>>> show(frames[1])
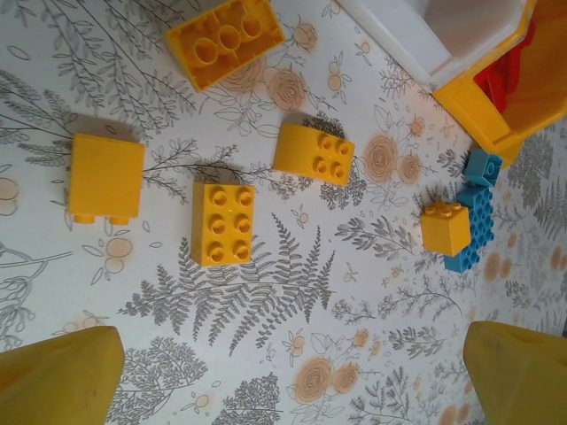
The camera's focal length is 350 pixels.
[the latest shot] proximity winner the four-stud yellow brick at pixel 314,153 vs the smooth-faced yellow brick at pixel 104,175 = smooth-faced yellow brick
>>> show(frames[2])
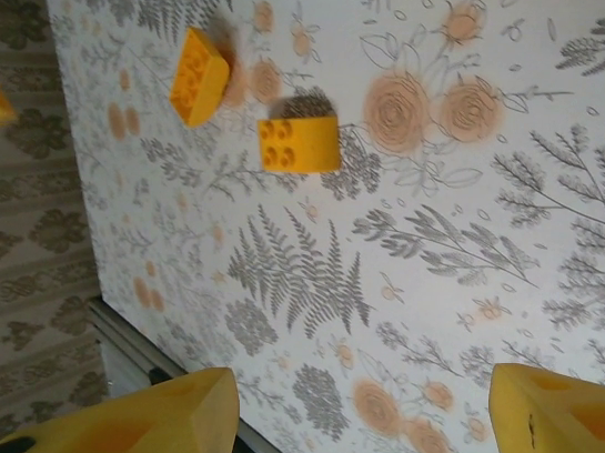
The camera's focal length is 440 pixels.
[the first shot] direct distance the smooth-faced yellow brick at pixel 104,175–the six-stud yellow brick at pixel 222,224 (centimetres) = 6.5
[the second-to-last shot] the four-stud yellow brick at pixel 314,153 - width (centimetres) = 3.2
